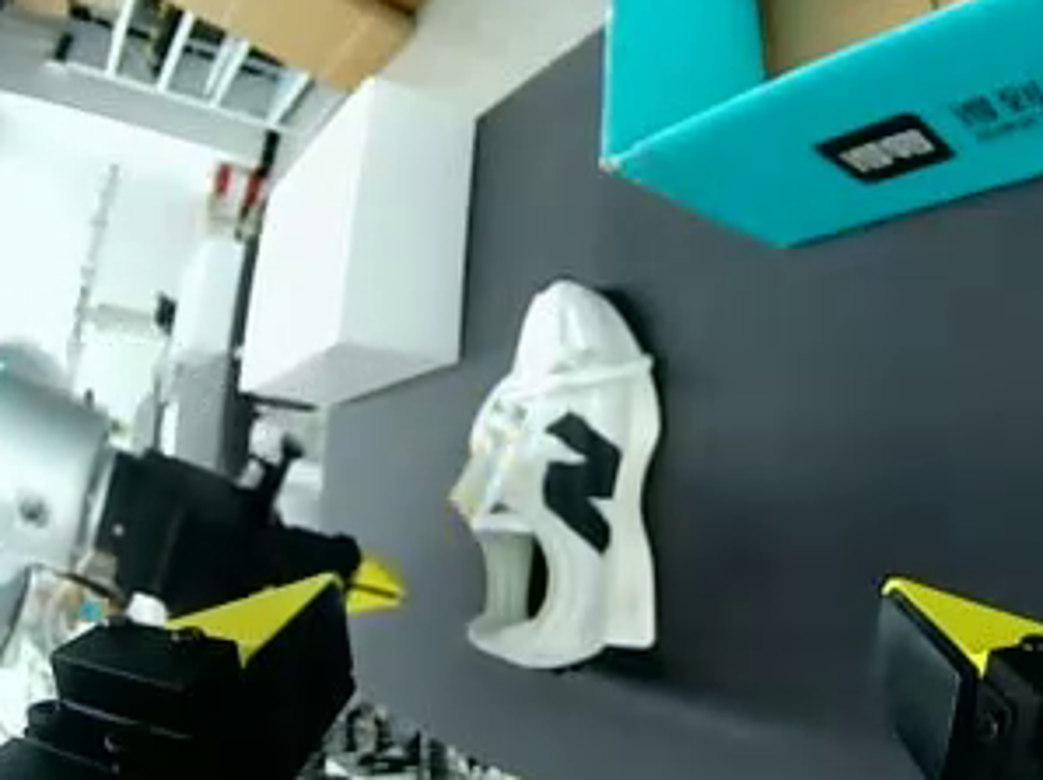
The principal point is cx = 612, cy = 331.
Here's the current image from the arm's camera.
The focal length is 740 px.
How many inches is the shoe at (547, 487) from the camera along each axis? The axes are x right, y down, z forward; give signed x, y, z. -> (-1.7, 4.1, 18.9)
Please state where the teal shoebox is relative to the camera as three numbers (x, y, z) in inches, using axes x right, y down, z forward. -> (2.2, -3.6, 13.5)
